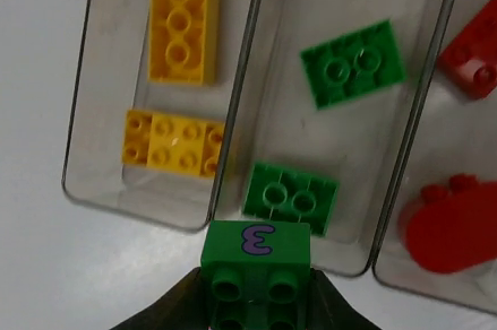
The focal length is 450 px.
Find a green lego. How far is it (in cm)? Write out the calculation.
Position in the image: (256, 261)
Edges: (204, 278), (308, 280)
Apparent size = √((308 - 204)² + (280 - 278)²) = 104 px
True size ≈ 3.1 cm
Depth = focal length × true size / apparent size = 450 × 3.1 / 104 = 13.4 cm
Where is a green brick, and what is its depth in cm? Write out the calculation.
Position in the image: (357, 63)
Edges: (310, 80), (397, 50)
Apparent size = √((397 - 310)² + (80 - 50)²) = 92 px
True size ≈ 4.6 cm
Depth = focal length × true size / apparent size = 450 × 4.6 / 92 = 22.5 cm
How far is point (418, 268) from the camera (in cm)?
26.3
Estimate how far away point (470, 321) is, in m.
0.264
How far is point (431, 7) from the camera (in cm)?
23.8
